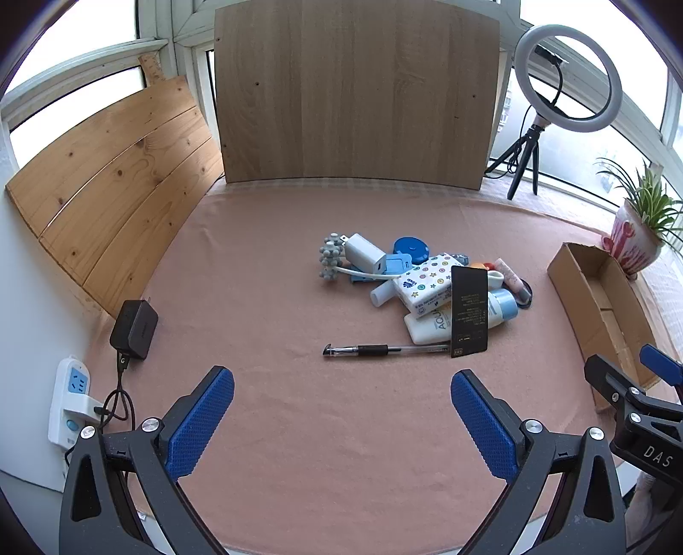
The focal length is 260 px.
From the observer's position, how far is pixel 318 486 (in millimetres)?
181

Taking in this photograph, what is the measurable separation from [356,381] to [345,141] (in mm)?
418

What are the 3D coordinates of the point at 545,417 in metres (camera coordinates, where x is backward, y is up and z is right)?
(-0.203, -0.142, 0.226)

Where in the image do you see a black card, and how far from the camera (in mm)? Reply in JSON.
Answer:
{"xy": [468, 311], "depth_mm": 253}

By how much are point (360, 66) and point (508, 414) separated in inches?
20.26

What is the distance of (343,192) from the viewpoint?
17.73 inches

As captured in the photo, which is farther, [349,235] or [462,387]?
[349,235]

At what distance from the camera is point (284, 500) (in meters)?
0.17

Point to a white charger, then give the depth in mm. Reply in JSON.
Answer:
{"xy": [363, 253], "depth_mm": 290}

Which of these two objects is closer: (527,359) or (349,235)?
(527,359)

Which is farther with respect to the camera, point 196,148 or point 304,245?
point 196,148

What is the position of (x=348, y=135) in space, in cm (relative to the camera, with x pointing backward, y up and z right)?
(-43.1, 29.1, 1.1)

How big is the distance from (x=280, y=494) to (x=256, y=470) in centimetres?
3.1

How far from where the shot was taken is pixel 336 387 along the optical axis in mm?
240

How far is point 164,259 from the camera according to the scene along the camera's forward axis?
344 millimetres

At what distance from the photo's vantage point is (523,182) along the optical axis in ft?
1.81

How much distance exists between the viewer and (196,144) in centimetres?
42.2

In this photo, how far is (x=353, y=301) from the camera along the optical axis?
303 millimetres

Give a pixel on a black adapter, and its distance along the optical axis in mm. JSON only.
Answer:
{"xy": [135, 329], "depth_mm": 230}

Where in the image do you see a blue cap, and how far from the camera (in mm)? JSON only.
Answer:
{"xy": [502, 304], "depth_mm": 266}

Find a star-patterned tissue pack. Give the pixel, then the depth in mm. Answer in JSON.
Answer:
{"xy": [425, 284], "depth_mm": 258}

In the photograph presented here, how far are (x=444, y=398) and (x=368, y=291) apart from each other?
0.491 ft

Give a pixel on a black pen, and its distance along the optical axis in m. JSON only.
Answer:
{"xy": [367, 351], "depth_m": 0.256}
